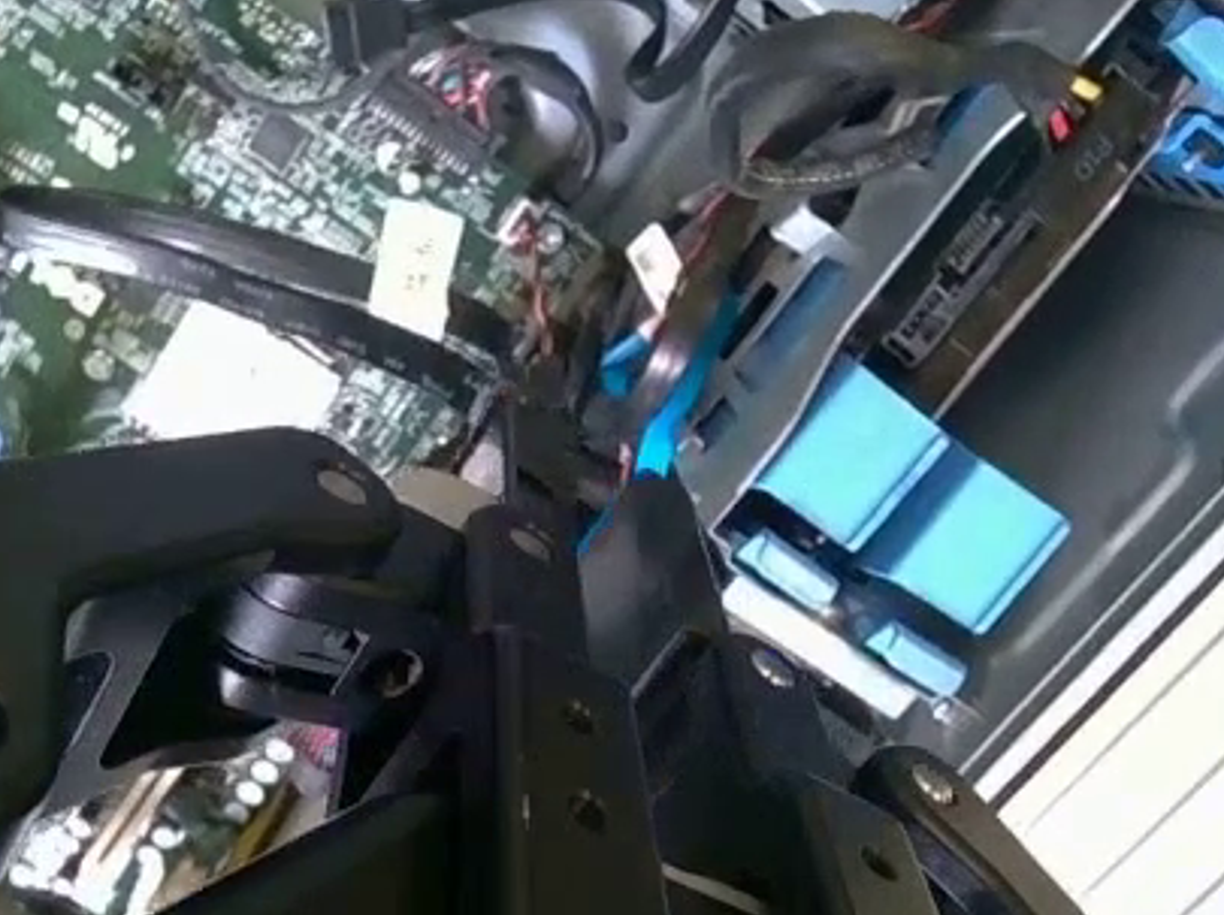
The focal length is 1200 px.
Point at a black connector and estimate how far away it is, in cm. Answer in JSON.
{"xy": [370, 25], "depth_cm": 27.5}
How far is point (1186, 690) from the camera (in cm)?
40.5
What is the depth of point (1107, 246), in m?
0.281
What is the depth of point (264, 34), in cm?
29.8
